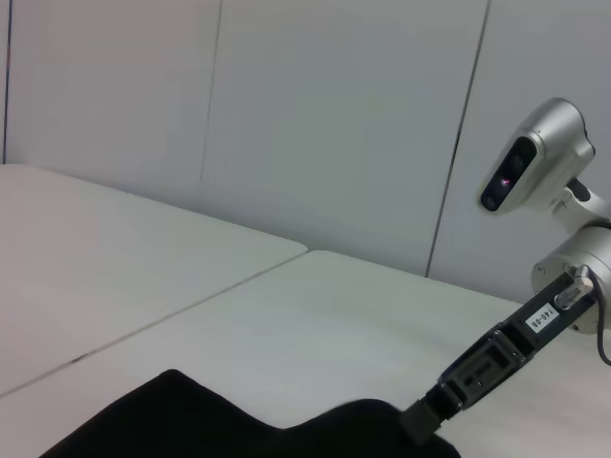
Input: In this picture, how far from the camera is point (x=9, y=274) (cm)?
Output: 63.3 cm or so.
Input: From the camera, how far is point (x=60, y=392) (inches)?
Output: It's roughly 17.6 in from the lens.
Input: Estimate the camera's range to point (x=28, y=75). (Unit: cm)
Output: 106.7 cm.
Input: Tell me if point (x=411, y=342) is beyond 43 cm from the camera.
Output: Yes.
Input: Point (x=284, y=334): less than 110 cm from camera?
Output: Yes.
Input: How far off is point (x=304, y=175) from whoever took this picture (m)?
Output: About 0.927 m.
